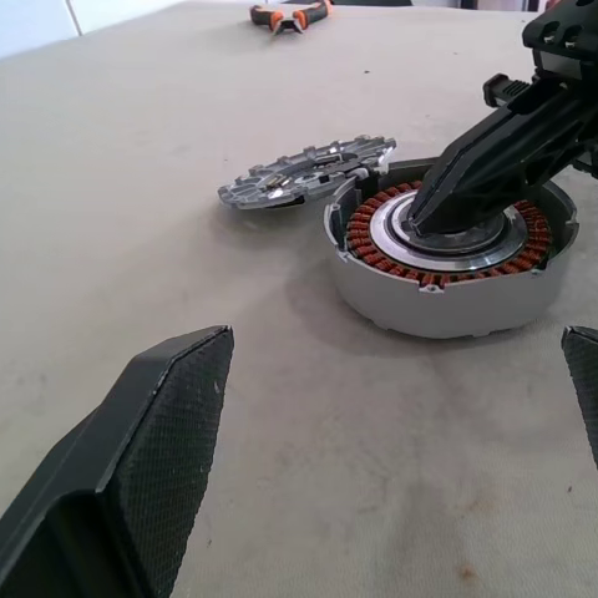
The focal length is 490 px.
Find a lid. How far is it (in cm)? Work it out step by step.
Pixel: (307, 175)
Endpoints: (223, 202), (395, 145)
Size in the image = √((395 − 223)² + (202 − 145)²) = 181 px
True size ≈ 9.1 cm
Distance from the camera = focal length × true size / size in the image = 490 × 9.1 / 181 = 24.6 cm
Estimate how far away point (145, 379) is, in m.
0.072
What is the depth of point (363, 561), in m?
0.123
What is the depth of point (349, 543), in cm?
12.6
